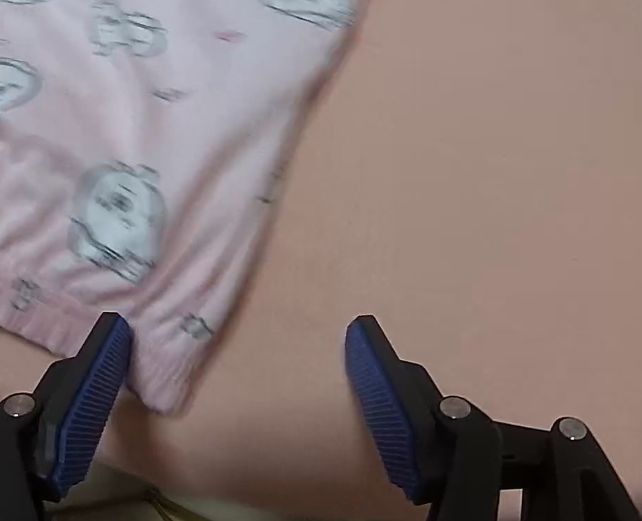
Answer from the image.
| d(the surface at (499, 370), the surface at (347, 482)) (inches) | 2.7 |
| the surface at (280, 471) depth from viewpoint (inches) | 4.8 |
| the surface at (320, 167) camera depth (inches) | 6.3 |
